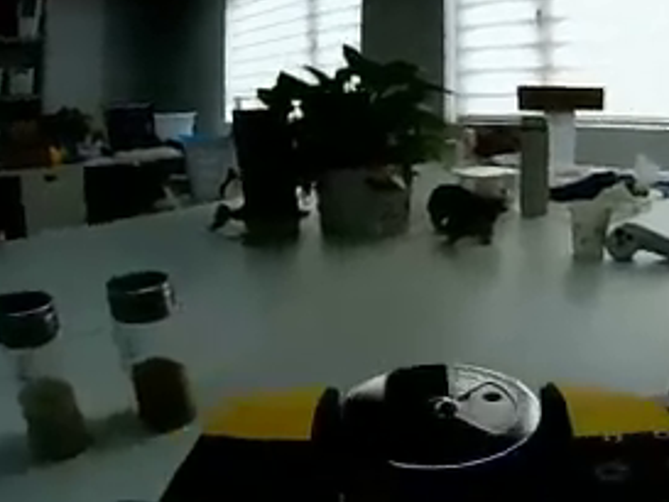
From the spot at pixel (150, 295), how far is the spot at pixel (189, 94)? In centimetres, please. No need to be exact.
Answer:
The distance separating the spot at pixel (150, 295) and the spot at pixel (189, 94) is roughly 476 cm.
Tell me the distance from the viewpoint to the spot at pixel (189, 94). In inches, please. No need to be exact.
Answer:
The camera sees the spot at pixel (189, 94) at a depth of 185 in.
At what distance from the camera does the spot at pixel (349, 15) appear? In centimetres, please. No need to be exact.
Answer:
From the viewpoint of this photo, the spot at pixel (349, 15) is 305 cm away.
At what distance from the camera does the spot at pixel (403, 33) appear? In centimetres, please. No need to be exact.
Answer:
From the viewpoint of this photo, the spot at pixel (403, 33) is 270 cm away.
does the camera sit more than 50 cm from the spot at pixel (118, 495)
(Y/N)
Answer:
N.
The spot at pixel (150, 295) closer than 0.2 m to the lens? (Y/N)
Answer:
N.
